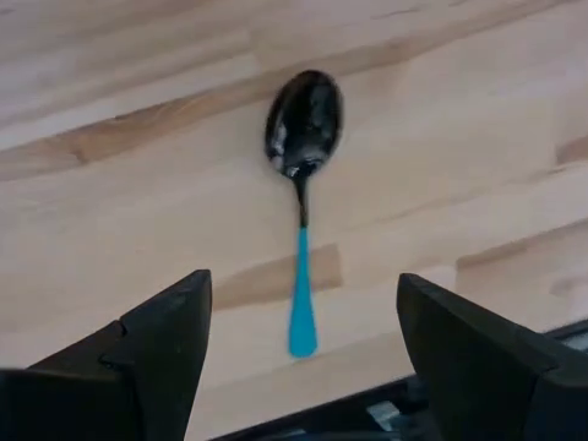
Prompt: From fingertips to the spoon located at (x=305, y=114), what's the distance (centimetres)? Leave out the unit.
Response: 8.3

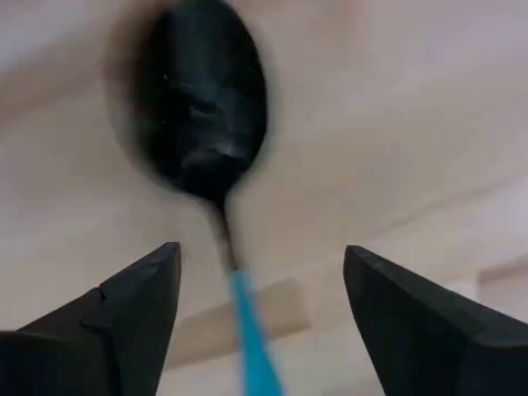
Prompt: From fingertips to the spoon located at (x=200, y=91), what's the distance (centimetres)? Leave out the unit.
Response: 5.4

